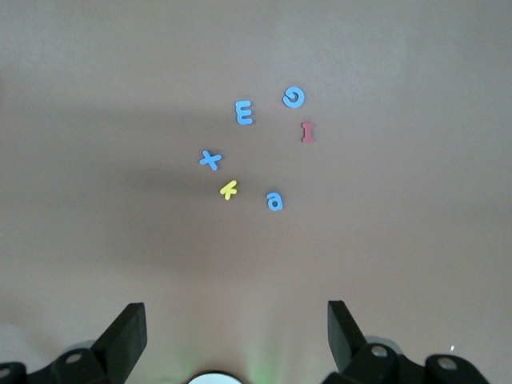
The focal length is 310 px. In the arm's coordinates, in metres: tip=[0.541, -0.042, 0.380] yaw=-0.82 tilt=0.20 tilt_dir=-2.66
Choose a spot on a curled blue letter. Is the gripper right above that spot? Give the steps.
Curled blue letter: pixel (294, 95)
Spot straight below the gripper: (261, 159)
Error right in the picture ≈ 0.053 m
Error up in the picture ≈ 0.104 m
Picture right, in the arm's axes = (cos(yaw), sin(yaw)) = (cos(-0.82), sin(-0.82)) = (0.682, -0.731)
Picture up, in the arm's axes = (-sin(yaw), cos(yaw)) = (0.731, 0.682)
Move = error right × picture right + error up × picture up = 0.053 × (0.682, -0.731) + 0.104 × (0.731, 0.682) = (0.112, 0.032) m
New position = tip + move = (0.541, -0.042) + (0.112, 0.032) = (0.653, -0.010) m
Length of the move = √(0.112² + 0.032²) = 0.116 m
Lined up (within 0.02 m)? 0.116 ≥ 0.02, so no
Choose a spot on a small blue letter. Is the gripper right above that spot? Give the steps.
Small blue letter: pixel (274, 202)
Spot straight below the gripper: (261, 159)
Error right in the picture ≈ 0.024 m
Error up in the picture ≈ -0.076 m
Picture right, in the arm's axes = (cos(yaw), sin(yaw)) = (cos(-0.82), sin(-0.82)) = (0.682, -0.731)
Picture up, in the arm's axes = (-sin(yaw), cos(yaw)) = (0.731, 0.682)
Move = error right × picture right + error up × picture up = 0.024 × (0.682, -0.731) + (-0.076) × (0.731, 0.682) = (-0.039, -0.069) m
New position = tip + move = (0.541, -0.042) + (-0.039, -0.069) = (0.502, -0.111) m
Length of the move = √((-0.039)² + (-0.069)²) = 0.079 m
Lined up (within 0.02 m)? 0.079 ≥ 0.02, so no
